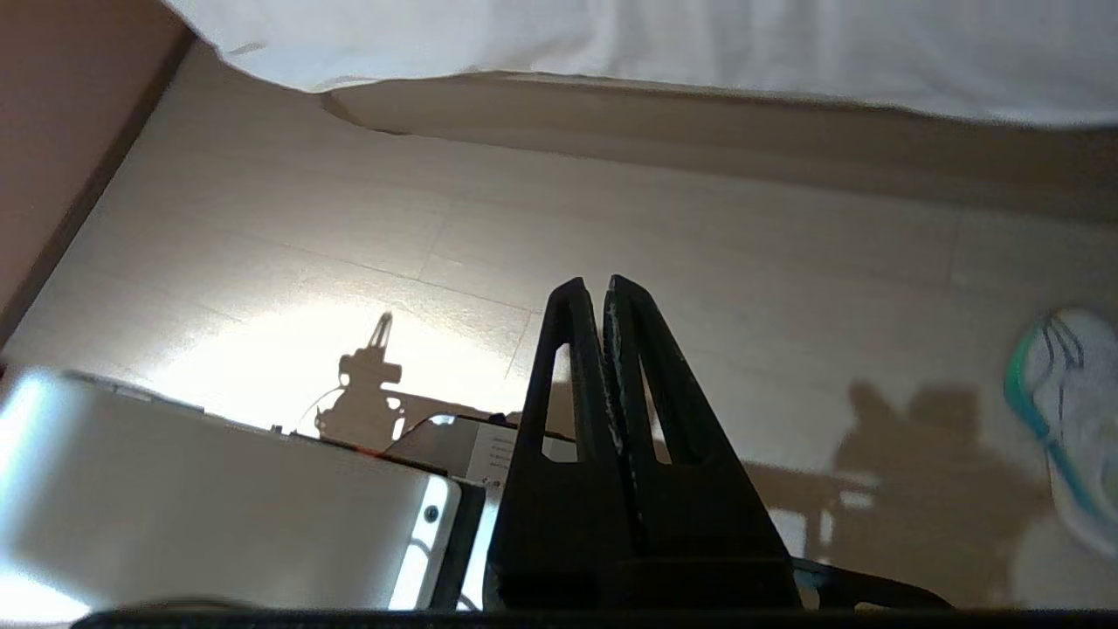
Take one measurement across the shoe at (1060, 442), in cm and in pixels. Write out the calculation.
True size ≈ 26.1 cm
Edges: (1060, 308), (1060, 519)
Apparent size = 519 − 308 = 211 px
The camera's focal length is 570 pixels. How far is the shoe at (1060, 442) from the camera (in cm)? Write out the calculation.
Distance from the camera = focal length × true size / apparent size = 570 × 26.1 / 211 = 70.5 cm
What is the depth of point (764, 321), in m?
0.846
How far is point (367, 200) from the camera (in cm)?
121.6
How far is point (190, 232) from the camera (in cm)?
139.6
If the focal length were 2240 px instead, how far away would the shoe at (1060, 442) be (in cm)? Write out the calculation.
Distance from the camera = focal length × true size / apparent size = 2240 × 26.1 / 211 = 277.1 cm
